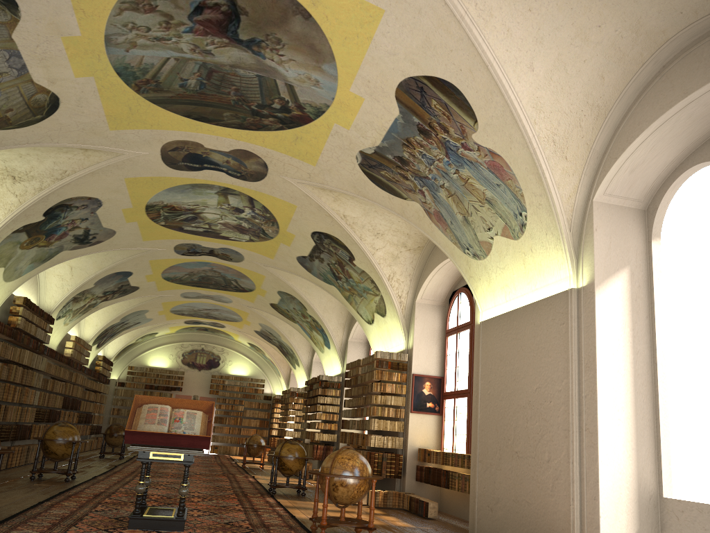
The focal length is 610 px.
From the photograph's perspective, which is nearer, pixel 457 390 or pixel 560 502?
pixel 560 502

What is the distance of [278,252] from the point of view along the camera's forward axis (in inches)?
781

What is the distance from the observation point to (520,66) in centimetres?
825

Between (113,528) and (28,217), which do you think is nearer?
(113,528)

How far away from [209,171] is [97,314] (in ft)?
55.7

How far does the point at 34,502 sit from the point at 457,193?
9.45 meters

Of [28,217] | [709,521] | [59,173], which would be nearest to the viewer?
[709,521]

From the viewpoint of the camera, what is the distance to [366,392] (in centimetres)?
1661

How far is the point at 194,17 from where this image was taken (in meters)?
9.23

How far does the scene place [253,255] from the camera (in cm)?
2101

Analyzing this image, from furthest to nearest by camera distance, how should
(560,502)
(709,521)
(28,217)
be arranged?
(28,217) → (560,502) → (709,521)

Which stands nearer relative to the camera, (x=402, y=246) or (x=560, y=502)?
(x=560, y=502)

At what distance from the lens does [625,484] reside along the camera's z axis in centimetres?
818

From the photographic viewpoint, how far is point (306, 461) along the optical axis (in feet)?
53.9

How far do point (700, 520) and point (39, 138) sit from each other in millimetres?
12595

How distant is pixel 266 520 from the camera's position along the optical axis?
11.1 metres

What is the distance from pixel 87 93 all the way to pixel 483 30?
7.11 m

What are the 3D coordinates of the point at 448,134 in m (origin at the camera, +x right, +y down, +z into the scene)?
(1.53, -2.34, 10.01)

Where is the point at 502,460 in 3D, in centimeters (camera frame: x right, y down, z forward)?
(252, 311, 1052)

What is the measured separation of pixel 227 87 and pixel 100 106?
2.51 m

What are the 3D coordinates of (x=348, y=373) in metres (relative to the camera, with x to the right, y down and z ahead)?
(-0.20, 2.91, 18.98)

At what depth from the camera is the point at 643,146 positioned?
8.42 metres

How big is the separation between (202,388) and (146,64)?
31442 millimetres
